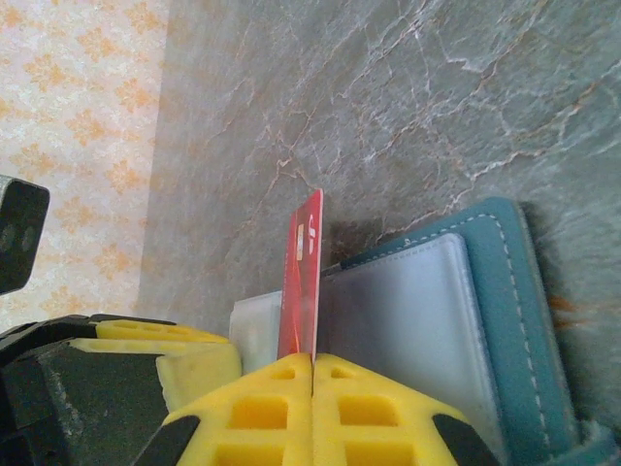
Estimate the camera's range to the spot at 514,39. I need it in centimeters. No need to be exact. Just the number. -> 8
How far are the spot at 482,45 and the spot at 121,441 from each other? I need it in centimeters. No need to be exact. Just the number. -> 16
distance from camera to the spot at 316,55? I need it in centimeters. No need to be exact. Just the number. -> 16
What is the distance between the camera and the spot at 121,441? I need it in centimeters. No need to be exact. Just the number. -> 12
the spot at 407,85 vs the spot at 510,202, which is further away -> spot at 407,85
what depth is the spot at 482,45 at
I need it in centimeters. No need to be exact. Just the number. -> 9
the camera and the spot at 369,350 more than 4 cm apart? Reply YES or NO. -> YES.
Report the point-to-point distance between the spot at 514,39 and the spot at 407,85. I need it in centimeters. No need to be exact. Just the number. -> 3
